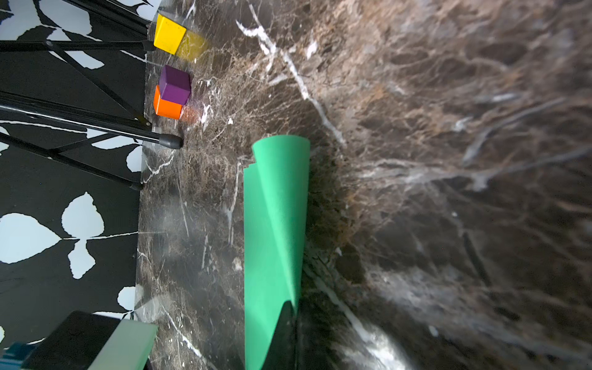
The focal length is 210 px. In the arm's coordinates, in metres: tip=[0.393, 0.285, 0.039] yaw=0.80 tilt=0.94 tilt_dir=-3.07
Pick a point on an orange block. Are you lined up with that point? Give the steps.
Orange block: pixel (167, 109)
Going straight down, the gripper lands at: (326, 293)
Offset right in the image ≈ -0.246 m
Offset up in the image ≈ 0.171 m
Image right, in the arm's axes = (cos(yaw), sin(yaw)) = (cos(0.80), sin(0.80)) = (0.697, 0.717)
Image up, in the arm's axes = (-sin(yaw), cos(yaw)) = (-0.717, 0.697)
Move = offset right · image right + offset up · image up = -0.246 · (0.697, 0.717) + 0.171 · (-0.717, 0.697) = (-0.294, -0.057) m
Goal = tip + move = (0.393, 0.285) + (-0.294, -0.057) = (0.099, 0.228) m
Distance to move = √((-0.294)² + (-0.057)²) = 0.299 m
Lined up (within 0.02 m)? 0.299 ≥ 0.02, so no
